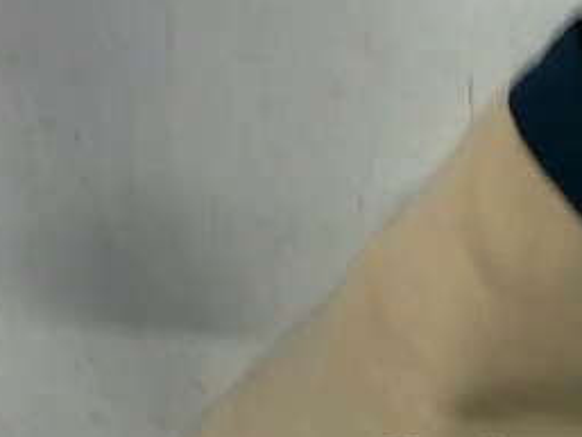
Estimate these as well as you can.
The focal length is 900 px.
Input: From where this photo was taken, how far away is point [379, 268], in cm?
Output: roughly 18.1 centimetres
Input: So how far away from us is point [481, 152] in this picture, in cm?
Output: roughly 16.0 centimetres
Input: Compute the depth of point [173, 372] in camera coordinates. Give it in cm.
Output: roughly 22.9 centimetres
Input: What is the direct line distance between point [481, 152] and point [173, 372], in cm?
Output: roughly 10.7 centimetres
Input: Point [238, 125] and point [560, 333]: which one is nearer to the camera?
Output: point [560, 333]
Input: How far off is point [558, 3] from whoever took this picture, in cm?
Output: roughly 14.8 centimetres
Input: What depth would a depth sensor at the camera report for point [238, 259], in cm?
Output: roughly 20.5 centimetres
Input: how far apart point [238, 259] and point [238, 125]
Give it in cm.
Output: roughly 3.1 centimetres
